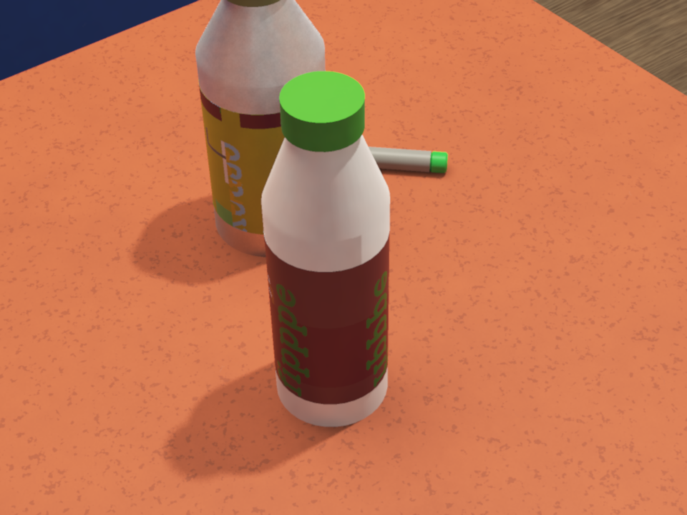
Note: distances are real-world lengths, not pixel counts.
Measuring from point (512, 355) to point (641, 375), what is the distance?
2.24 inches

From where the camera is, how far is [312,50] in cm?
53.9

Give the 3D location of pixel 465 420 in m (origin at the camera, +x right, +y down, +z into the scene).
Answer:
(0.052, 0.069, 0.528)

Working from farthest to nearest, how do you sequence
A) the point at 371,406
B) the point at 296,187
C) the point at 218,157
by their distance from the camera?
the point at 218,157 → the point at 371,406 → the point at 296,187

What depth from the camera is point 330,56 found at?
0.719 meters

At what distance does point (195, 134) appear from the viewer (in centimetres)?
66.9

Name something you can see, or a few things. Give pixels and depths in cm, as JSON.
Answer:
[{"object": "bottle", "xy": [327, 254], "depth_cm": 45.5}]

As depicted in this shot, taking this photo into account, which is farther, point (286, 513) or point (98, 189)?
point (98, 189)

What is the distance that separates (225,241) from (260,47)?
118 mm

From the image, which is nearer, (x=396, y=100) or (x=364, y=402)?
(x=364, y=402)

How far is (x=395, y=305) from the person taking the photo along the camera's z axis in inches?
22.69

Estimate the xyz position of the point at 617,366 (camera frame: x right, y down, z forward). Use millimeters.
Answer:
(121, 48, 548)

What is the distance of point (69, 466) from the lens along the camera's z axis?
1.686 feet

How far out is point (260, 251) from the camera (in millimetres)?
599

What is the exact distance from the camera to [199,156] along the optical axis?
656mm

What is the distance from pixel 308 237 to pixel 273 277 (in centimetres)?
3.6

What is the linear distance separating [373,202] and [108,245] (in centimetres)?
20.0

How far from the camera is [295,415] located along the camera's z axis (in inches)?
20.88
